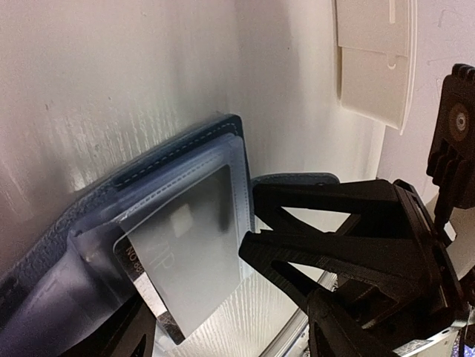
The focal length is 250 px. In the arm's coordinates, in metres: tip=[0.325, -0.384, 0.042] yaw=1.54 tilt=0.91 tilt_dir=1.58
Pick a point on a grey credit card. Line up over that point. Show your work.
Grey credit card: pixel (189, 253)
Spot straight below the gripper: (191, 280)
Error right in the picture ~ 0.002 m
Error up in the picture ~ 0.016 m
Picture right, in the arm's axes = (cos(yaw), sin(yaw)) = (cos(1.54), sin(1.54)) = (0.031, 1.000)
Picture up, in the arm's axes = (-sin(yaw), cos(yaw)) = (-1.000, 0.031)
Move = error right * picture right + error up * picture up = 0.002 * (0.031, 1.000) + 0.016 * (-1.000, 0.031) = (-0.016, 0.002) m
Goal = tip + move = (0.325, -0.384) + (-0.016, 0.002) = (0.309, -0.382) m
Length of the move = sqrt((-0.016)**2 + 0.002**2) = 0.016 m
Lined up before moving (within 0.02 m)? 0.016 < 0.02, so yes
